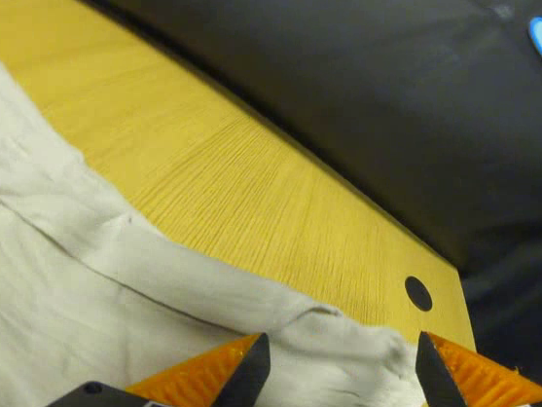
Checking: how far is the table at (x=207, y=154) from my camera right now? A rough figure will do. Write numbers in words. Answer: Thirty centimetres.
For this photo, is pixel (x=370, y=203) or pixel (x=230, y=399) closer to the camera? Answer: Pixel (x=230, y=399).
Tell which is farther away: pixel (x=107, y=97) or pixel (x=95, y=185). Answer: Pixel (x=107, y=97).
